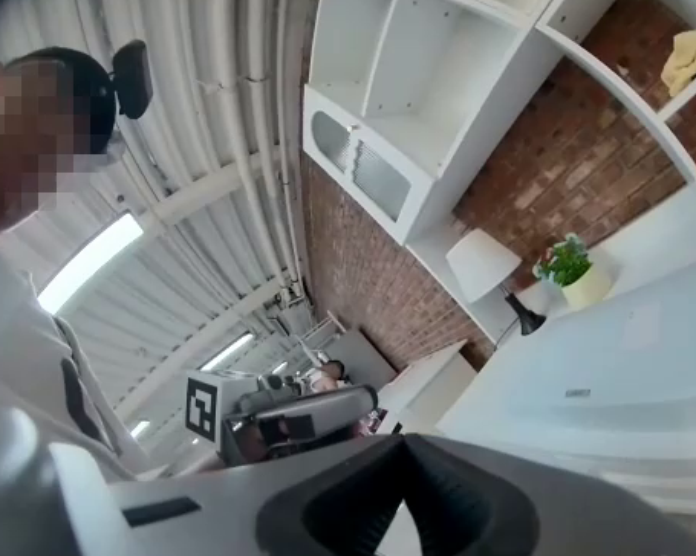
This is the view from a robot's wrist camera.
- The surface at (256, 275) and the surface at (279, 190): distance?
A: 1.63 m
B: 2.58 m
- A
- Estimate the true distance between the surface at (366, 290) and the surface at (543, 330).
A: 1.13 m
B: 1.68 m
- B
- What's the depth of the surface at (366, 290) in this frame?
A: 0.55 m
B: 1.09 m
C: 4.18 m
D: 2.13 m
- D
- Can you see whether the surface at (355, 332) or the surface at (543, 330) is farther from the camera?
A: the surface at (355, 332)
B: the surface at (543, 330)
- A
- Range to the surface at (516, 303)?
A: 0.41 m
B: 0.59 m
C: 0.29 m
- B
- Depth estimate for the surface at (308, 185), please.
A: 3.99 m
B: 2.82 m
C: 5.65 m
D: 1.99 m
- D
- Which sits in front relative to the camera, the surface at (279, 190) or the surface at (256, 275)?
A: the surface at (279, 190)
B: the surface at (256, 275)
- A
